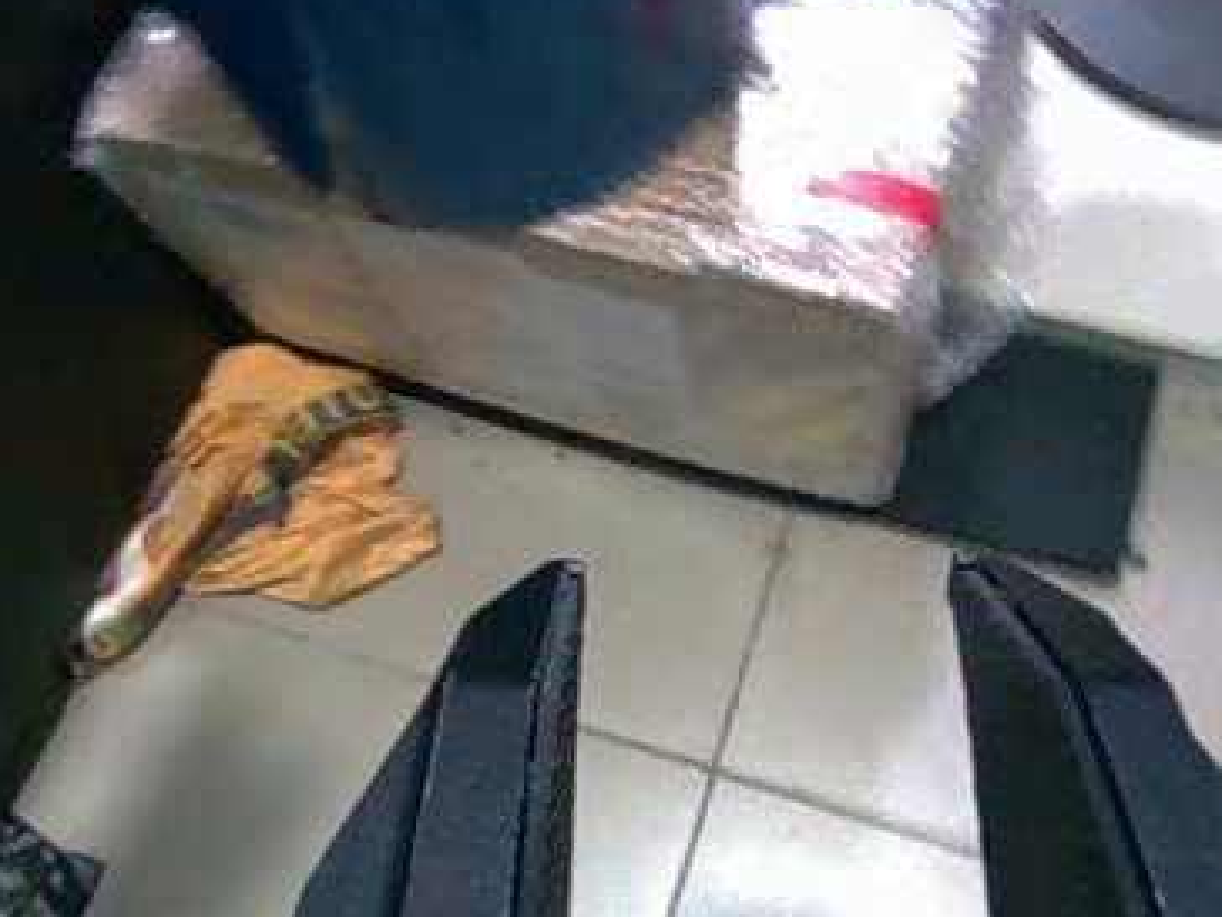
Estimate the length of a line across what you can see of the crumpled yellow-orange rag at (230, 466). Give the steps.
Real size ≈ 13.6 cm
Endpoints: (207, 374), (263, 595)
Apparent size = sqrt((263 - 207)^2 + (595 - 374)^2) = 228 px
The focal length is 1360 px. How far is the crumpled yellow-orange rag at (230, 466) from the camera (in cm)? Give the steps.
Depth = focal length * real size / apparent size = 1360 * 13.6 / 228 = 81.1 cm
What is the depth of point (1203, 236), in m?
0.787
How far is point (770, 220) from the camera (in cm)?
54.9
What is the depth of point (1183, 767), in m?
0.082
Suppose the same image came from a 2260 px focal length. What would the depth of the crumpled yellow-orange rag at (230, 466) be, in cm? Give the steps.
Depth = focal length * real size / apparent size = 2260 * 13.6 / 228 = 134.8 cm
